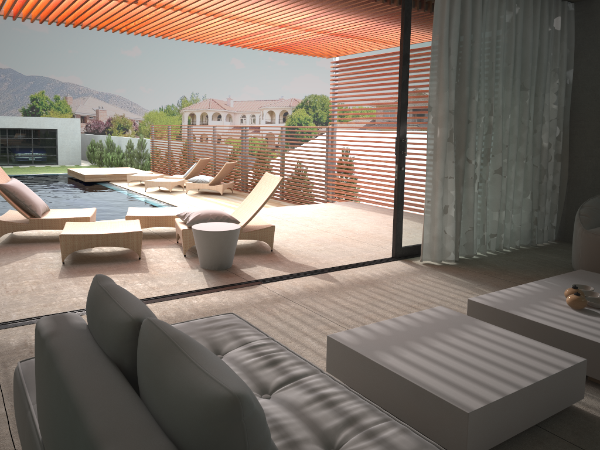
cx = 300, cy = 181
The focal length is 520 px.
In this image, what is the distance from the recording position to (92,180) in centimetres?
1504

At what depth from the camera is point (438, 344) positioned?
8.68 feet

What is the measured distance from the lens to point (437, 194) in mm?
5194

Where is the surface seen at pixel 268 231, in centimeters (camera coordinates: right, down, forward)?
(-35, 55, 571)

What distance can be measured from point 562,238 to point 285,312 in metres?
4.39

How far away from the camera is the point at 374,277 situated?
4739 mm

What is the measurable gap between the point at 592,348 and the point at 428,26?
12.2 feet

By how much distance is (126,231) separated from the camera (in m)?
5.25

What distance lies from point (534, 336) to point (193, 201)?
30.9ft

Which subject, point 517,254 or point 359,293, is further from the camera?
point 517,254

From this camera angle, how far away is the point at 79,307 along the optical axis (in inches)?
151

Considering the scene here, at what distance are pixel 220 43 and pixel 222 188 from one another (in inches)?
182

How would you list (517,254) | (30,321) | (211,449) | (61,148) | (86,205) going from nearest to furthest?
(211,449) < (30,321) < (517,254) < (86,205) < (61,148)

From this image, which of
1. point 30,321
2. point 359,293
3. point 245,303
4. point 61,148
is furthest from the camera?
point 61,148

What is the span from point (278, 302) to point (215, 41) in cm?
592

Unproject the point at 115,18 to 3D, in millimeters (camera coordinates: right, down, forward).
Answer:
(-2476, -2191, 6957)

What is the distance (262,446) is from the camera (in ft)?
3.04

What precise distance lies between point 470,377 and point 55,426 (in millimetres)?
1730

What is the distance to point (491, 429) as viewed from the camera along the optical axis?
210 centimetres

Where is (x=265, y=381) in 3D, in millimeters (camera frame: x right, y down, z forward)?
(-127, 742, 1920)

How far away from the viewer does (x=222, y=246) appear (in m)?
4.89

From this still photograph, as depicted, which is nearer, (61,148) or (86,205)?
(86,205)

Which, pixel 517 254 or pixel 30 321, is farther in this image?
pixel 517 254
